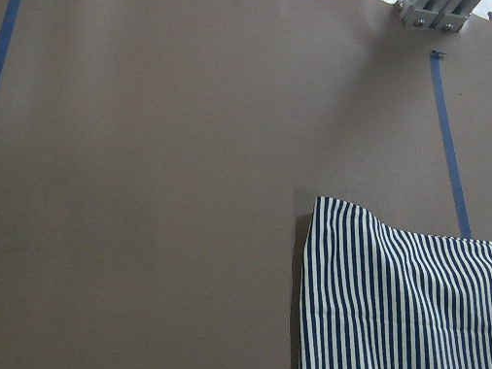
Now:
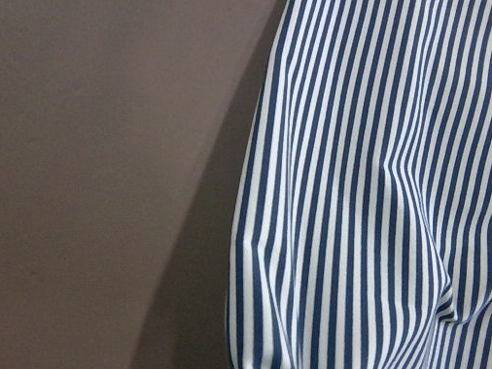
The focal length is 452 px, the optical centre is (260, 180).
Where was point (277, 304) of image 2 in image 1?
out of view
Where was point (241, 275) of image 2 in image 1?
out of view
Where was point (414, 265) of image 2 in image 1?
out of view
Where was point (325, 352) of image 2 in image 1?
out of view
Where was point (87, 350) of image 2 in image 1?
out of view
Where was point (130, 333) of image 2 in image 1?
out of view
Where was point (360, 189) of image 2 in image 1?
out of view
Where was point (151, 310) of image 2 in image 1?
out of view
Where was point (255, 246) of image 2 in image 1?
out of view
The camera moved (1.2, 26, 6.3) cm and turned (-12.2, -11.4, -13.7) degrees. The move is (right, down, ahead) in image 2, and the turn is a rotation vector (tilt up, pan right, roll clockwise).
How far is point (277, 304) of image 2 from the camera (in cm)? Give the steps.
Match in image 1: out of view, so can't triangulate
Depth ~ 20.5 cm
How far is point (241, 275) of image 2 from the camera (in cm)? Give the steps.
Match in image 1: out of view, so can't triangulate
Depth ~ 20.0 cm
